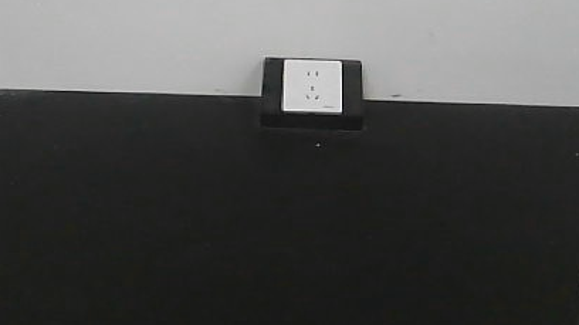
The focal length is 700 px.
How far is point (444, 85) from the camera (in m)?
1.054
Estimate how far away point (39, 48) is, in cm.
107.2
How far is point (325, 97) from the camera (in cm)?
99.2
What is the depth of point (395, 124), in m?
1.004
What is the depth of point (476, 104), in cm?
105.9
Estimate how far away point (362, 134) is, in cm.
98.7
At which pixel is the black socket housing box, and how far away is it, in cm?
(354, 114), 99.0 cm
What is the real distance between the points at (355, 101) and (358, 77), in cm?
4.7
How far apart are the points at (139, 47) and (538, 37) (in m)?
0.591
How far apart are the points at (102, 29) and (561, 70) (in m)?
0.690
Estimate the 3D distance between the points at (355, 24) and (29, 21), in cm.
49.0
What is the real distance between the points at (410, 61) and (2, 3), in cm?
61.8
